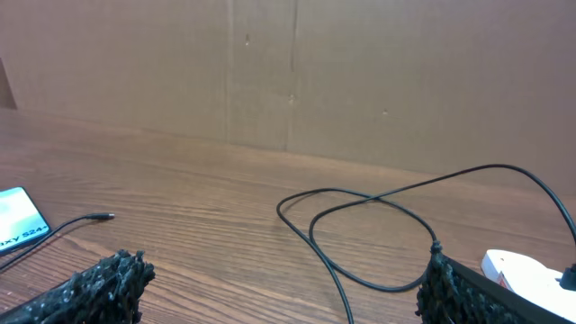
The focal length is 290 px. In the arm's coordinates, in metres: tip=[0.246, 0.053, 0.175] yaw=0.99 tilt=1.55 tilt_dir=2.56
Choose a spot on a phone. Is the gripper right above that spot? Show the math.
Phone: at (24, 228)
Where the gripper would land: below the image
Error right in the image ≈ -0.324 m
Error up in the image ≈ 0.222 m
Image right, in the arm's axes = (cos(yaw), sin(yaw)) = (cos(0.99), sin(0.99)) = (0.549, 0.836)
Image up, in the arm's axes = (-sin(yaw), cos(yaw)) = (-0.836, 0.549)
Move = error right × image right + error up × image up = -0.324 × (0.549, 0.836) + 0.222 × (-0.836, 0.549) = (-0.363, -0.149) m
New position = tip + move = (0.246, 0.053) + (-0.363, -0.149) = (-0.117, -0.096) m
Distance to move = √((-0.363)² + (-0.149)²) = 0.392 m
Lined up (within 0.02 m)? 0.392 ≥ 0.02, so no
